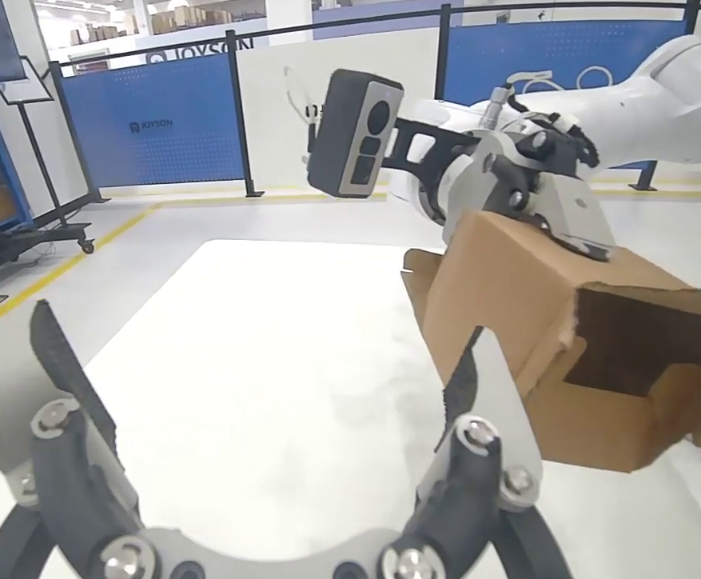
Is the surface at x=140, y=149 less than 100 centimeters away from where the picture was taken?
No.
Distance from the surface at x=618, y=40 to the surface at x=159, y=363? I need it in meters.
The distance is about 3.293 meters.
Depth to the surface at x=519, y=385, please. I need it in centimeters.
About 14.8 centimeters.
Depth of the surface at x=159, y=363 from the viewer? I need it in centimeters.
Its depth is about 42.2 centimeters.
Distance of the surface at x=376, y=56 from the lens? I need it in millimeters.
The surface at x=376, y=56 sits about 2702 millimeters away.
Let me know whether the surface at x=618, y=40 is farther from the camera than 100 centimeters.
Yes.
